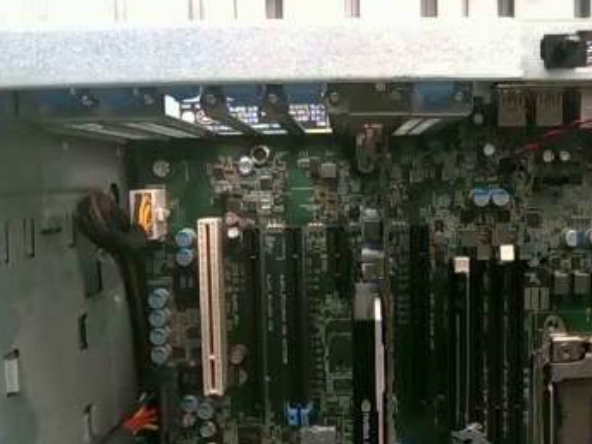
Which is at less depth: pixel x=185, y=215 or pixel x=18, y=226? pixel x=18, y=226
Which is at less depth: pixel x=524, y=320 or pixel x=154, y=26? pixel x=154, y=26
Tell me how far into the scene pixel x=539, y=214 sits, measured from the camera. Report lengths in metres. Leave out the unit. 0.327
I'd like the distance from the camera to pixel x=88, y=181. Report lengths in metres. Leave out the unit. 0.296
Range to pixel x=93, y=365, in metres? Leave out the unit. 0.297
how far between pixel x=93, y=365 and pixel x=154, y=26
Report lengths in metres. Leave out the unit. 0.166
